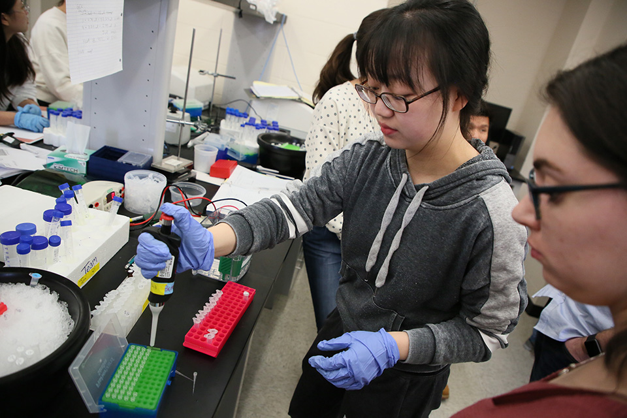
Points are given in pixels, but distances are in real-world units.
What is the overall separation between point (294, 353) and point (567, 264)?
1801mm

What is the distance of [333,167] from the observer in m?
1.02

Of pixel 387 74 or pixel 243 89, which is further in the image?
pixel 243 89

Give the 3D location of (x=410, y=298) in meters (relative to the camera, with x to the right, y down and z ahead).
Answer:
(0.23, 0.22, 0.89)

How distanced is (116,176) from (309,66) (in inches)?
83.9

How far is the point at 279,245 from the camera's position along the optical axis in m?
1.38

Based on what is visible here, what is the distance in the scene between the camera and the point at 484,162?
821 mm

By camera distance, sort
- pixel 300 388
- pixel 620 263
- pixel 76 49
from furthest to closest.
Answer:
1. pixel 300 388
2. pixel 76 49
3. pixel 620 263

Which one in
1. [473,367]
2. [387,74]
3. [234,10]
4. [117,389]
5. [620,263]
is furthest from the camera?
[234,10]

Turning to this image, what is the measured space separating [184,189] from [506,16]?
3.53 meters

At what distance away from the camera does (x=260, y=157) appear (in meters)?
1.97

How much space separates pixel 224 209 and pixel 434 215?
2.67 ft

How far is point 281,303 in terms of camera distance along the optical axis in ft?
7.95

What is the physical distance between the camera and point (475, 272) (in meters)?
0.80

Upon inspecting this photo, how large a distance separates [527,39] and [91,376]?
4.25 m

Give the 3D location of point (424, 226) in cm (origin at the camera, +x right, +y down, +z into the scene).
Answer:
(26, 4, 86)

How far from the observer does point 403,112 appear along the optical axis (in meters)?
0.81

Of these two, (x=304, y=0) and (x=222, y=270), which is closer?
(x=222, y=270)

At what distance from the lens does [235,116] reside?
88.6 inches

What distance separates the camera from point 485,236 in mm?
778

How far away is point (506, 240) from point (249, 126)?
5.41 feet

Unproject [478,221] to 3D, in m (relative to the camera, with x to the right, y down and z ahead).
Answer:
(0.35, 0.03, 0.79)

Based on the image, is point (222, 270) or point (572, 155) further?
point (222, 270)
